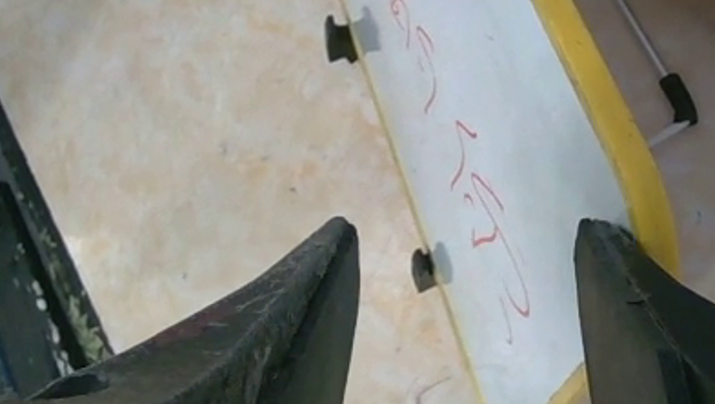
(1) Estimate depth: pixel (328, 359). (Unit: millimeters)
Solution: 122 mm
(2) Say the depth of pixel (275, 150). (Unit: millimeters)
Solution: 540 mm
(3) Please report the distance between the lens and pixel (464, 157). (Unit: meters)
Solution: 0.254 m
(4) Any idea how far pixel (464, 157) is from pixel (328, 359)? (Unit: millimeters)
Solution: 142 mm
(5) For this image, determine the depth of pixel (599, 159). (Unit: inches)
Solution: 5.3 in
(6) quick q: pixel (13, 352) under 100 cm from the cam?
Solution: Yep
